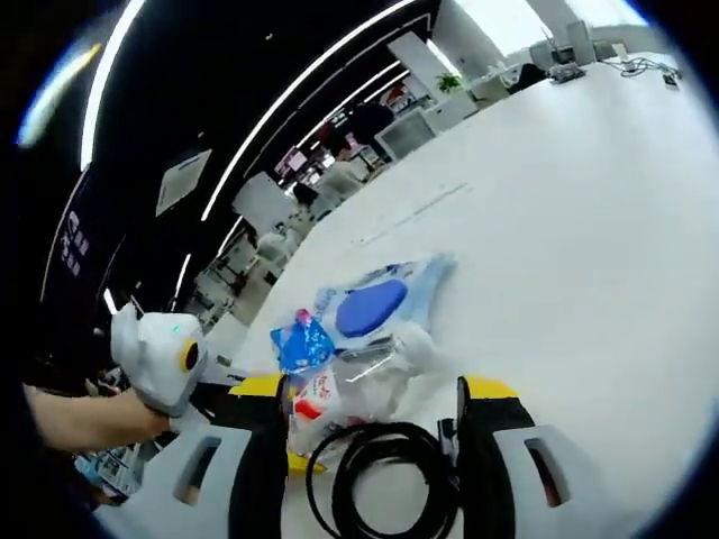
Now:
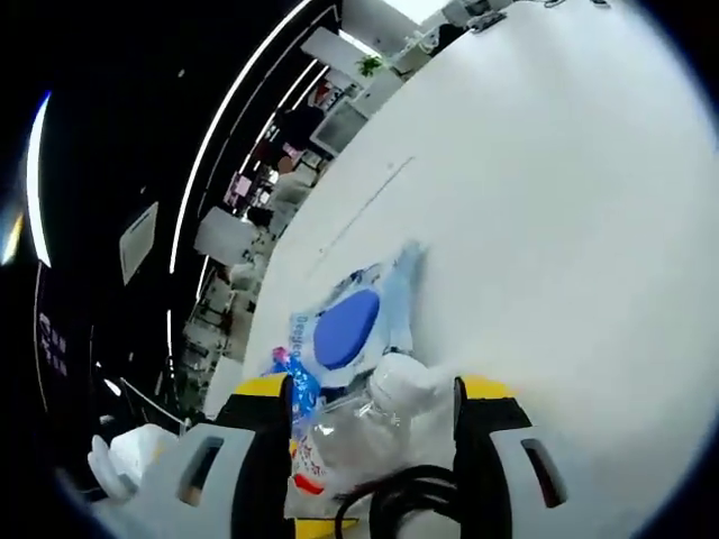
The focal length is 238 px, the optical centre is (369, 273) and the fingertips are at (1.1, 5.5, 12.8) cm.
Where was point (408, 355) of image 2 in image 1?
[426, 331]
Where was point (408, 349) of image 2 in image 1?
[426, 328]
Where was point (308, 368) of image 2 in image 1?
[327, 331]
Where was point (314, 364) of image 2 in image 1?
[333, 330]
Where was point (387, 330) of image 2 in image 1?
[408, 315]
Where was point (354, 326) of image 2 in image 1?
[379, 306]
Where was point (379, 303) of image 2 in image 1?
[405, 293]
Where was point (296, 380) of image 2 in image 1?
[312, 338]
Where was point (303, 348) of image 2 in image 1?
[326, 316]
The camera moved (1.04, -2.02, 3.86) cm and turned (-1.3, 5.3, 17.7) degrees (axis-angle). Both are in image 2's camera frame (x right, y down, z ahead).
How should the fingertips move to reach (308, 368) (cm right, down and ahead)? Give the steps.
In image 1: (327, 331)
Lens distortion: too large to triangulate
Estimated depth: about 25.6 cm
Right of the camera: about -7.2 cm
Down from the camera: about 11.1 cm
Offset = (right, down, depth) - fingertips = (-7.2, 11.1, 25.6) - (1.1, 5.5, 12.8) = (-8.3, 5.6, 12.8) cm
Between the fingers? no
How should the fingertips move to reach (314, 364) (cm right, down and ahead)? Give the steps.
In image 1: (333, 330)
Lens distortion: too large to triangulate
Estimated depth: about 26.0 cm
Right of the camera: about -6.6 cm
Down from the camera: about 10.7 cm
Offset = (right, down, depth) - fingertips = (-6.6, 10.7, 26.0) - (1.1, 5.5, 12.8) = (-7.7, 5.2, 13.2) cm
Between the fingers? no
